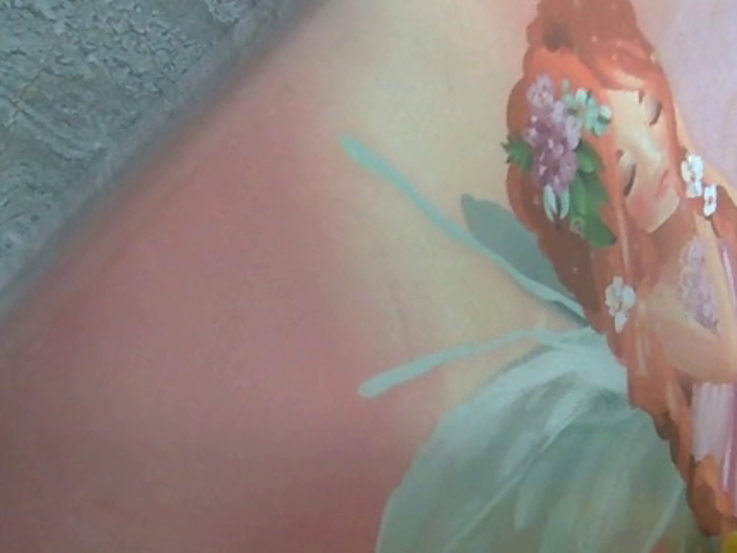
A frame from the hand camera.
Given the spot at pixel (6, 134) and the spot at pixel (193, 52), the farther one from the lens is the spot at pixel (193, 52).
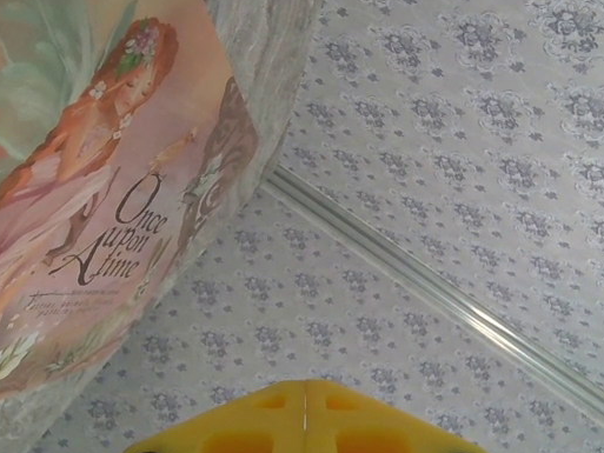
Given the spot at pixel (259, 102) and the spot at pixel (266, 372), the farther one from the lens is the spot at pixel (266, 372).
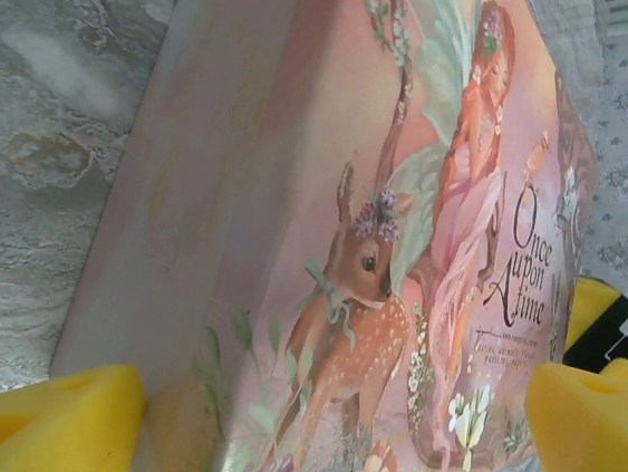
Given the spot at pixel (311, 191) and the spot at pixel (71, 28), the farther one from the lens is the spot at pixel (71, 28).
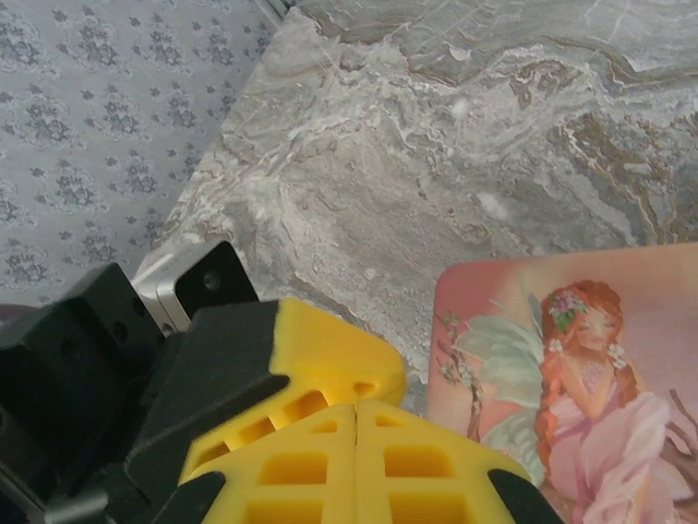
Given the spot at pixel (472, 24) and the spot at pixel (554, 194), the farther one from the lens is the spot at pixel (472, 24).
